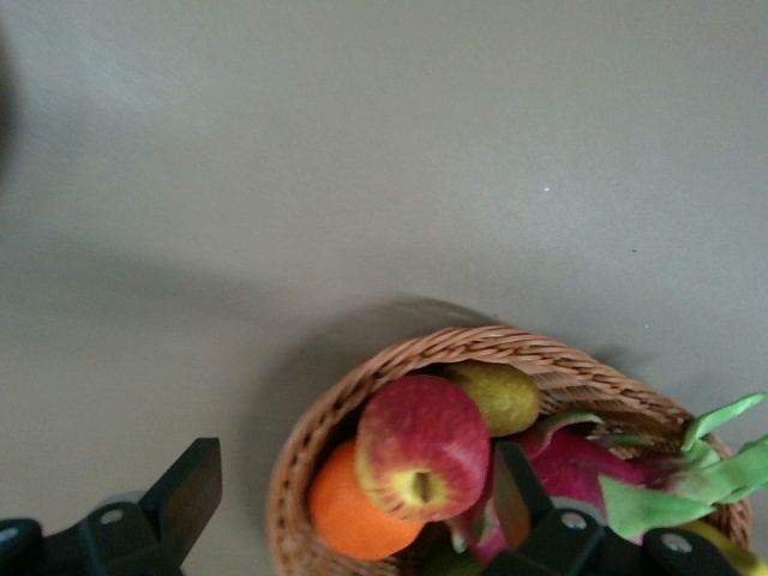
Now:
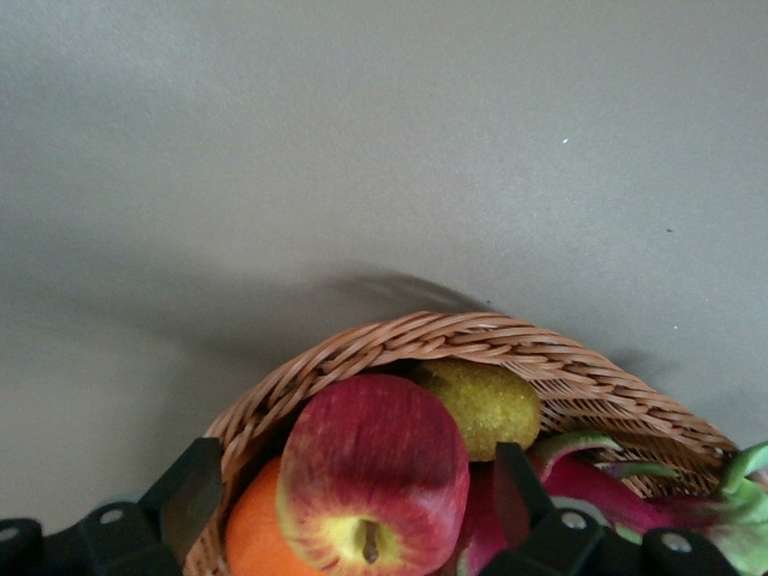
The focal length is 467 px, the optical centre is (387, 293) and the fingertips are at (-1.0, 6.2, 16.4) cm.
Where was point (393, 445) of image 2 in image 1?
[436, 420]
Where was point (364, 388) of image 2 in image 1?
[412, 384]
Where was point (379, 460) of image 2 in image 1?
[428, 430]
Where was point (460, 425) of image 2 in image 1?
[480, 409]
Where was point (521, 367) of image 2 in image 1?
[522, 364]
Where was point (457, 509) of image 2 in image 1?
[483, 462]
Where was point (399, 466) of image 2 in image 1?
[442, 433]
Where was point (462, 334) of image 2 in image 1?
[477, 342]
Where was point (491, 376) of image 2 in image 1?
[500, 372]
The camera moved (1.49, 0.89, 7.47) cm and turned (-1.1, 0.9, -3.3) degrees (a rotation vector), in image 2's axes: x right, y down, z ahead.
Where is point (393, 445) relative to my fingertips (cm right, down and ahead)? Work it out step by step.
Same point in image 1: (436, 420)
Lens distortion: small
With the camera's turn undone = (436, 420) rotated by (1.1, -0.9, 3.3) degrees = (421, 413)
Disparity in y = 413 - 445 = -32 px
Pixels from centre = 413 - 293 = 120 px
Depth = (focal length × move down - pixels from centre × move ahead) / disparity = (467 × 0.89 - 120 × 7.47) / (-32) = (415.63 - 896.4) / (-32) = -480.77 / (-32) = 15.0 cm
Right of the camera = (x - centre x) × depth / focal length = (393 - 387) × 15.0 / 467 = 0.2 cm
Down from the camera = (y - centre y) × depth / focal length = (445 - 293) × 15.0 / 467 = 4.9 cm
Offset = (right, down, depth) - fingertips = (0.2, 4.9, 15.0) - (-1.0, 6.2, 16.4) = (1.2, -1.3, -1.4) cm
Would closing now pinch that exact spot? maybe
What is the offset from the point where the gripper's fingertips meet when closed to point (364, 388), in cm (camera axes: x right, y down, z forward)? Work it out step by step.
Same point in image 1: (412, 384)
Lens distortion: small
With the camera's turn undone = (412, 384) rotated by (1.1, -0.9, 3.3) degrees = (400, 376)
Disparity in x = 400 - 364 = 36 px
Pixels from centre = 400 - 387 = 13 px
Depth = (focal length × move right - pixels from centre × move ahead) / disparity = (467 × 1.49 - 13 × 7.47) / 36 = (695.83 - 97.11) / 36 = 598.72 / 36 = 16.6 cm
Right of the camera = (x - centre x) × depth / focal length = (364 - 387) × 16.6 / 467 = -0.8 cm
Down from the camera = (y - centre y) × depth / focal length = (388 - 293) × 16.6 / 467 = 3.4 cm
Offset = (right, down, depth) - fingertips = (-0.8, 3.4, 16.6) - (-1.0, 6.2, 16.4) = (0.2, -2.8, 0.2) cm
Would closing now pinch that exact spot? no
